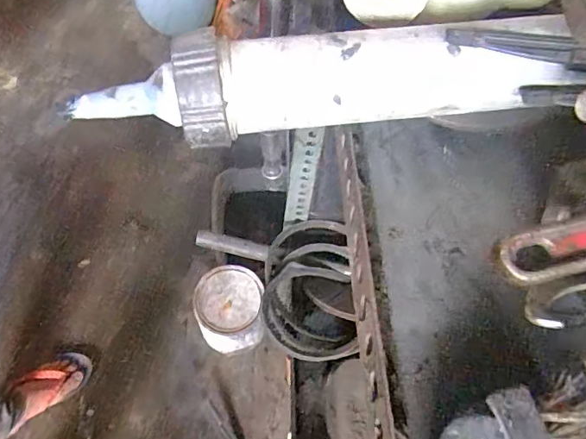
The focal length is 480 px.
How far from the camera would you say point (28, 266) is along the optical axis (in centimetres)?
128.2

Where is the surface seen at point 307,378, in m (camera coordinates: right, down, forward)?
(0.020, 0.229, 0.715)

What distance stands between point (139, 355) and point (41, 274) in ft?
1.204

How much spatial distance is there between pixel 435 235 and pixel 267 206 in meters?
1.124

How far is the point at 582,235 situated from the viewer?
22.6cm

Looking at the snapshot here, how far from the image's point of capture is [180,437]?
43.40 inches

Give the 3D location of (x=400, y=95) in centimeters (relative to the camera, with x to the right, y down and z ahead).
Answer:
(6.2, -7.3, 28.0)

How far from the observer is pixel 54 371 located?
1.098 meters

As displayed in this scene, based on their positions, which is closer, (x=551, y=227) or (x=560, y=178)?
(x=551, y=227)

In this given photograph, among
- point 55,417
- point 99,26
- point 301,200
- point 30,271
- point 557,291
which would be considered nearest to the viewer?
point 557,291

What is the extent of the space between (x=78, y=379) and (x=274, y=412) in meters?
0.463

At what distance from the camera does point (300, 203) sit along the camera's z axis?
0.739 metres

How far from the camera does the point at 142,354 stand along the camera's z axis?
118.5 centimetres

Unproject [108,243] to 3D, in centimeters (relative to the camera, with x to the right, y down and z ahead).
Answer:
(-51.8, 6.6, 132.0)

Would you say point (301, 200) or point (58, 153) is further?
point (58, 153)

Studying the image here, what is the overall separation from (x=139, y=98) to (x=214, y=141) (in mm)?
50

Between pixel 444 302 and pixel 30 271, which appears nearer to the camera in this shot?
pixel 444 302

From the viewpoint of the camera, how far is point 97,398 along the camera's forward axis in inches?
44.52

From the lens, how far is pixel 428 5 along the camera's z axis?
31.7 centimetres

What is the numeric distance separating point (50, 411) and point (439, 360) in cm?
112.4

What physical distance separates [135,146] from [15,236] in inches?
16.65

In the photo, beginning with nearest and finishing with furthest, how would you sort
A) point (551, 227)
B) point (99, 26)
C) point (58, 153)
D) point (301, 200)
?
point (551, 227) → point (301, 200) → point (58, 153) → point (99, 26)

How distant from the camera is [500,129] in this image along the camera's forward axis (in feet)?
1.088
